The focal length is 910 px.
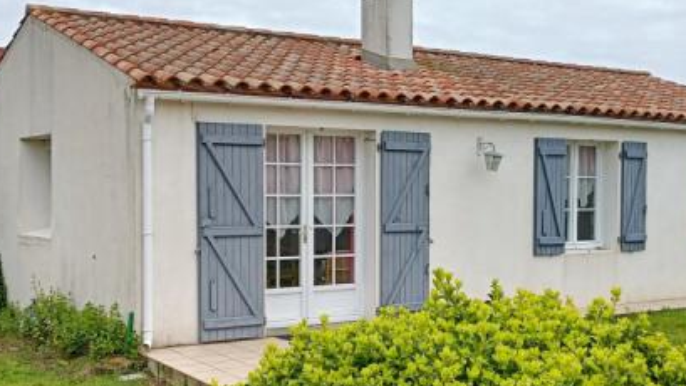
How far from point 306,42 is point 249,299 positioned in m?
4.57

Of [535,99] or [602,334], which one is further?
[535,99]

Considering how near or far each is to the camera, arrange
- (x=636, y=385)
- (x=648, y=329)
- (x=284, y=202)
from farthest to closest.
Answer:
1. (x=284, y=202)
2. (x=648, y=329)
3. (x=636, y=385)

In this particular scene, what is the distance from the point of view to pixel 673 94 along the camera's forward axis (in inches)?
543

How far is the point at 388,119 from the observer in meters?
9.56

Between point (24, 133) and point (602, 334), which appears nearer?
point (602, 334)

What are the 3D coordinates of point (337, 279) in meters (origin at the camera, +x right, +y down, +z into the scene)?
(-0.05, 0.91, 9.53)

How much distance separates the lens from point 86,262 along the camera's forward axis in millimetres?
9313

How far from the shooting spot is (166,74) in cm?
826

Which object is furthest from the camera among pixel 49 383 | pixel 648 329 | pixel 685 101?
pixel 685 101

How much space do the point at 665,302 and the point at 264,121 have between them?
6.23 m

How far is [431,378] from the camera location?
2.85m

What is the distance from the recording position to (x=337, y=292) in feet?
31.2

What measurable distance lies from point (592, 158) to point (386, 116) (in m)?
3.42

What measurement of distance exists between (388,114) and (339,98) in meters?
0.69

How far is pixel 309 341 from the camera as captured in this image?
333 cm

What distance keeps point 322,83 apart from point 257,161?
3.85 ft

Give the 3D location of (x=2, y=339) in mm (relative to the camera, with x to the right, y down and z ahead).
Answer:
(-3664, 1586, 9915)

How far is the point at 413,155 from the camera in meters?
9.67

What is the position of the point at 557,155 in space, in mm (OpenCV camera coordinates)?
(2564, -449, 10825)

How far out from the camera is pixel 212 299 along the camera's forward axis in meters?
8.45

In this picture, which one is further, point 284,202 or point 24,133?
point 24,133

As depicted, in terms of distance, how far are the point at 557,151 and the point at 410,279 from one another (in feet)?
8.52
